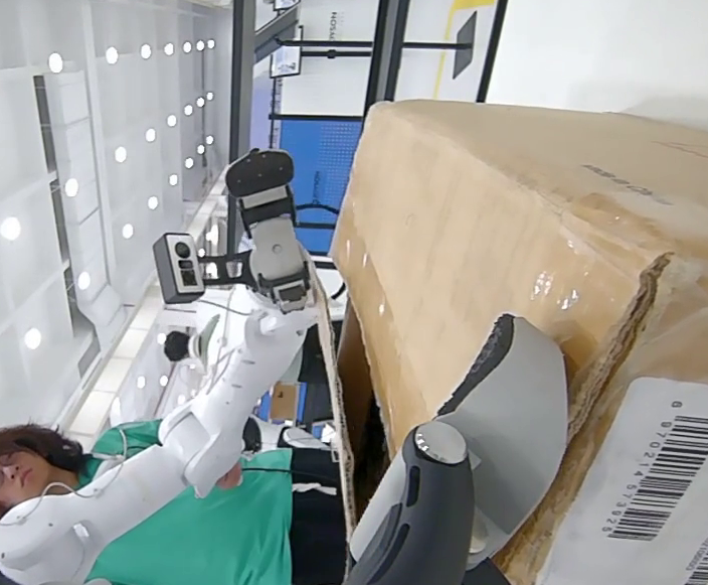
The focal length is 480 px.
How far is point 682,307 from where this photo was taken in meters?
0.11

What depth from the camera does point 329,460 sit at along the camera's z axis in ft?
3.27

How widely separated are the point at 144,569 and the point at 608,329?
0.92 meters

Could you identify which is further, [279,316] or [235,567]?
[235,567]

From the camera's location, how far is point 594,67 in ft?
1.38

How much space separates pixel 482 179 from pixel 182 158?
684.6cm

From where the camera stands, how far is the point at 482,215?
0.17 metres

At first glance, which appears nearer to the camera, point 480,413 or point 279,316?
point 480,413

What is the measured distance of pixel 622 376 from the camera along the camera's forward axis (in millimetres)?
113

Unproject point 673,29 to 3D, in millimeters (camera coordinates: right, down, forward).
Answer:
(187, -155, 339)

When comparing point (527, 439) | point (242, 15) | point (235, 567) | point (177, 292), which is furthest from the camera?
point (242, 15)

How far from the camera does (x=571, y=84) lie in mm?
448

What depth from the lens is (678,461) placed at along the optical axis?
0.12 metres

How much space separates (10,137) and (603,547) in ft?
17.17

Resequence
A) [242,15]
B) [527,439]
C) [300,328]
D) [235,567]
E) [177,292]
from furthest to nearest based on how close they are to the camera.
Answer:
1. [242,15]
2. [235,567]
3. [300,328]
4. [177,292]
5. [527,439]

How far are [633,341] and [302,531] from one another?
91.7 centimetres

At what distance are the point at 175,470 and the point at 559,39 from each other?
26.17 inches

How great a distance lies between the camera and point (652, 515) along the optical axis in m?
0.13

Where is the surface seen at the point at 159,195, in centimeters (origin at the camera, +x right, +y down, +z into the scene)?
(-273.7, -129.9, 631.5)

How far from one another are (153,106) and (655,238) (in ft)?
23.34

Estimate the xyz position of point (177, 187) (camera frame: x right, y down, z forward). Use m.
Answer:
(-2.468, -1.394, 6.320)

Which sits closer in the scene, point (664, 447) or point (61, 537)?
point (664, 447)

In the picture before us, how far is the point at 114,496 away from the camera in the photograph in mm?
601
